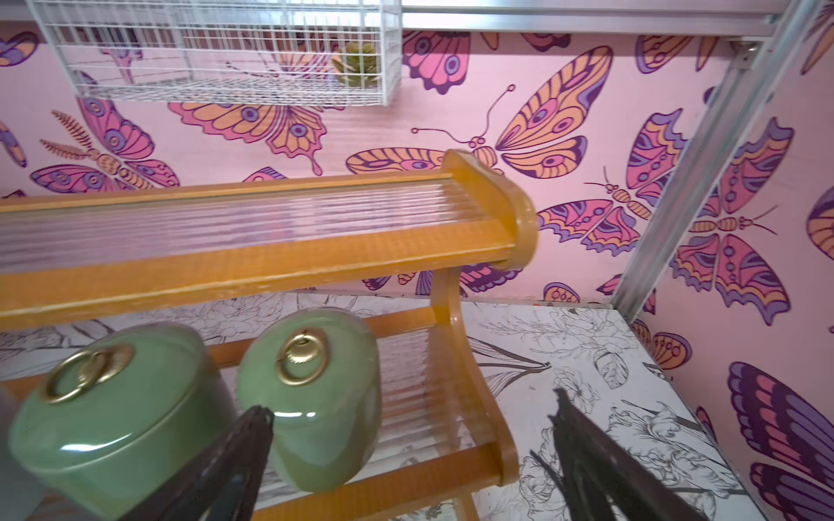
Input: Tell me whether the jaws would still fall short of the green canister at (311, 364) once pushed 10 cm along their axis.
Output: no
Input: Exercise: find the lateral displacement from the fingertips to the green canister at (311, 364). I need it in cm.
Output: 5.0 left
